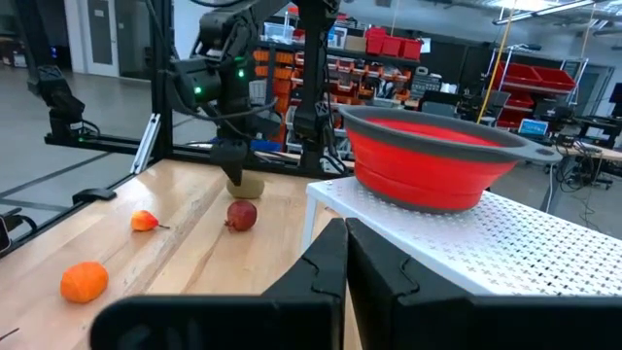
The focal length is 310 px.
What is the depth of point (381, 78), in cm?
222.9
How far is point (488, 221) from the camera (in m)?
0.318
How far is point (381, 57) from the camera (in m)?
2.173
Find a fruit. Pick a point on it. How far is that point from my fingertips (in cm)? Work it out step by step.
Where the fingertips would meet: at (342, 229), depth ~ 10.9 cm
Fruit: at (240, 222), depth ~ 48.4 cm
Ahead = object depth - fingertip depth = 48.4 - 10.9 = 37.5 cm
Right of the fingertips ~ -12.2 cm
Down from the fingertips ~ 5.2 cm
Straight-line distance = sqrt(ahead**2 + right**2 + down**2) = sqrt(37.5**2 + (-12.2)**2 + 5.2**2) = 39.8 cm
